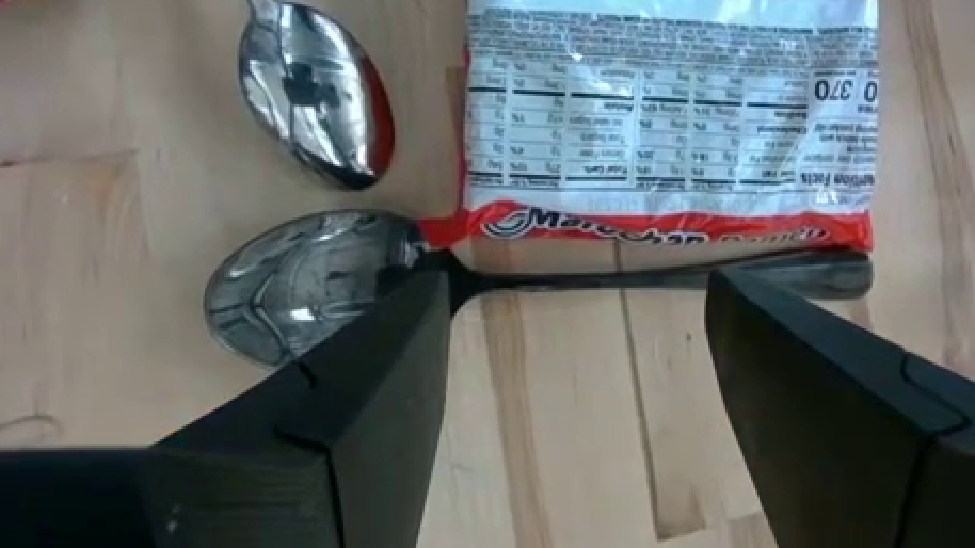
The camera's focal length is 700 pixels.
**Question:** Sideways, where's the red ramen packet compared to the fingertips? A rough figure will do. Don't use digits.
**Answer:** right: three centimetres

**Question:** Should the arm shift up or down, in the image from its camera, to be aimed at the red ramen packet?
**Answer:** up

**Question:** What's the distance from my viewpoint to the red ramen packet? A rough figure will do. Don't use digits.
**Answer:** nineteen centimetres

